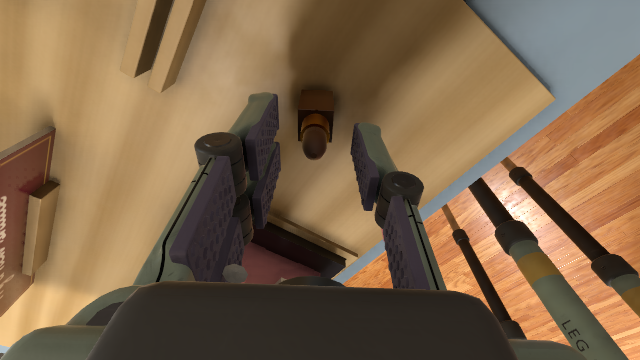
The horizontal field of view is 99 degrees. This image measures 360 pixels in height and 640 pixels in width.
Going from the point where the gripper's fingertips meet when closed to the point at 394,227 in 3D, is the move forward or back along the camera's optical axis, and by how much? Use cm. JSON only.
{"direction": "back", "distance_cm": 4.4}

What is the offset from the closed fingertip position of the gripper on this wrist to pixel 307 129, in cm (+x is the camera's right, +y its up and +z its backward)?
(-0.4, 1.4, -1.1)

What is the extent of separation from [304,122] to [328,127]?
0.044 feet

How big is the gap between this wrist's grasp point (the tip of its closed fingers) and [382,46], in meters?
0.083

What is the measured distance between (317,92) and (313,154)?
0.061m

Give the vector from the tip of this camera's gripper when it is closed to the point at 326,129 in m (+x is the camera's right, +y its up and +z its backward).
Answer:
(0.006, 0.014, -0.012)

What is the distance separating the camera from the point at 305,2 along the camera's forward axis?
0.151m

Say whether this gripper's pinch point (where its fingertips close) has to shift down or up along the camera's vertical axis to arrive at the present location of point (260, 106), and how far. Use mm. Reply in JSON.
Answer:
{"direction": "up", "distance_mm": 19}

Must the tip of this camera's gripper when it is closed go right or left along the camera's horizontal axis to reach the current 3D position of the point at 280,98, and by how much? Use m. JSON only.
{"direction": "left", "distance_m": 0.024}

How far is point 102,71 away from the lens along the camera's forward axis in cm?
17.4

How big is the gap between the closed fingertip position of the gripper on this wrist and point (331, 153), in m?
0.076

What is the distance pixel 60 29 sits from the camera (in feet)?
0.525

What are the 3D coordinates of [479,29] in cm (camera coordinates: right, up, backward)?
(9.1, 8.6, -15.7)

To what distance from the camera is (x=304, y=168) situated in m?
0.215

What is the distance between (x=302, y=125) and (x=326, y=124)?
0.043ft

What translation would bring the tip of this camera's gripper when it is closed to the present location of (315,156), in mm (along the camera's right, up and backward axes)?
(0, -1, 1)

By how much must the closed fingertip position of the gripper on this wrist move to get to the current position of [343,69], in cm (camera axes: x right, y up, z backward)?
(1.7, 5.6, -3.9)

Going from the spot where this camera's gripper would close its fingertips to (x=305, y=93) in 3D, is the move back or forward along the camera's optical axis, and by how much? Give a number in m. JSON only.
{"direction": "forward", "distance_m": 0.040}

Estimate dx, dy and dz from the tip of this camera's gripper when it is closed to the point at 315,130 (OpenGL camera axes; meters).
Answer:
(0.000, 0.012, -0.007)

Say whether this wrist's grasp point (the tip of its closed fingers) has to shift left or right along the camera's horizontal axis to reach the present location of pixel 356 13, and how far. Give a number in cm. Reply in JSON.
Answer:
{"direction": "right", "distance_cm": 2.3}
